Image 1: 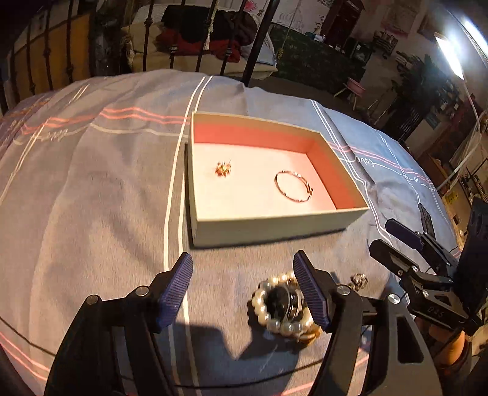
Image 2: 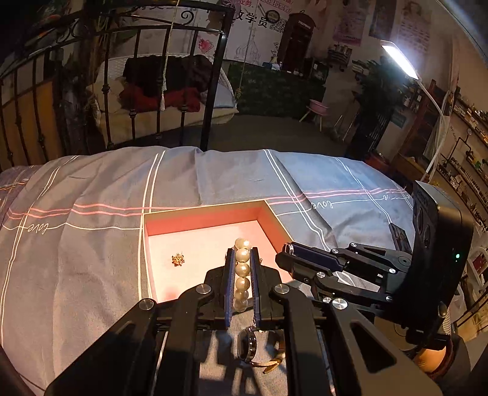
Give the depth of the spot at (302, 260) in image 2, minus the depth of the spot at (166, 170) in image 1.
-44 mm.
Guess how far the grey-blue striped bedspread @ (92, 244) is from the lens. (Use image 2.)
211 mm.
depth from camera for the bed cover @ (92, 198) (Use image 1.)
145 mm.
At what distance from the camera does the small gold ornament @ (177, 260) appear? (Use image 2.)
245 mm.
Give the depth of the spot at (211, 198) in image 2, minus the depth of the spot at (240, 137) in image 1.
105 mm.
